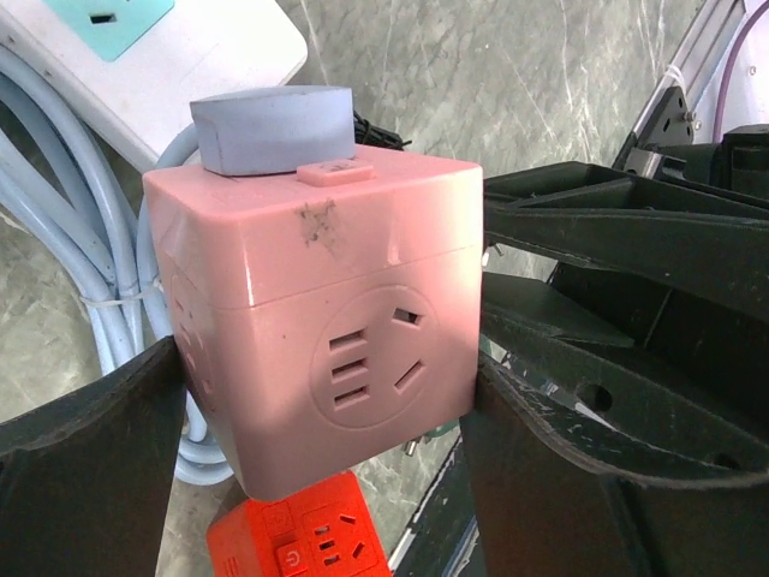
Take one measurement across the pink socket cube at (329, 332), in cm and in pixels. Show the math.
True span ≈ 6.2 cm
Endpoints: (311, 165), (345, 467)
Span in pixels = √((345 - 311)² + (467 - 165)²) = 304 px
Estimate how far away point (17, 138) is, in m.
0.193
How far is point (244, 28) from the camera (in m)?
0.203
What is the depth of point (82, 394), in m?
0.100
